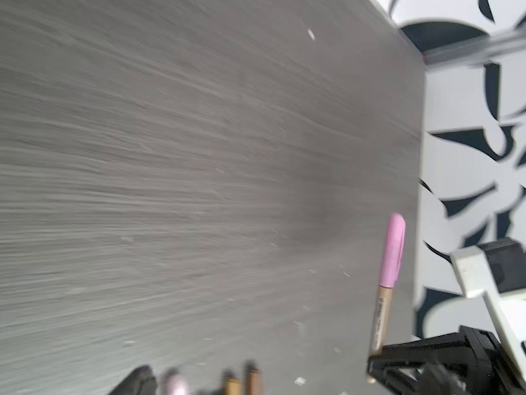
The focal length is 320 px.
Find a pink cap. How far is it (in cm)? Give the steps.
Pixel: (392, 256)
Opposite edges: (386, 287), (399, 215)
Apparent span = √((399 − 386)² + (287 − 215)²) = 73 px
Physical span ≈ 6.0 cm
Distance = focal length × physical span ÷ apparent span = 320 × 6.0 ÷ 73 = 26.3 cm
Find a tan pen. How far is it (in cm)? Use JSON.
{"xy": [254, 380], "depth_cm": 31.3}
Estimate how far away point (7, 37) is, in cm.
17.6
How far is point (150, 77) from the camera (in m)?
0.237
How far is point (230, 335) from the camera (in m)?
0.301
